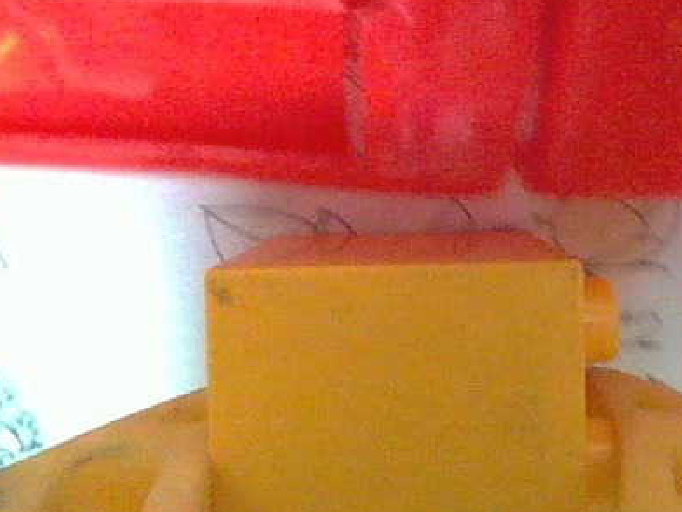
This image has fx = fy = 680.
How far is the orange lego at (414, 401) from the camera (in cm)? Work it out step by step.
Physical span ≈ 3.7 cm
Endpoints: (207, 405), (585, 399)
Span in pixels = sqrt((585 - 207)^2 + (405 - 399)^2) = 378 px
Depth = focal length * physical span / span in pixels = 680 * 3.7 / 378 = 6.7 cm
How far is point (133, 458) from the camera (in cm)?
6.9
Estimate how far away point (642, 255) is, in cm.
10.0
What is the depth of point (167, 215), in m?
0.10
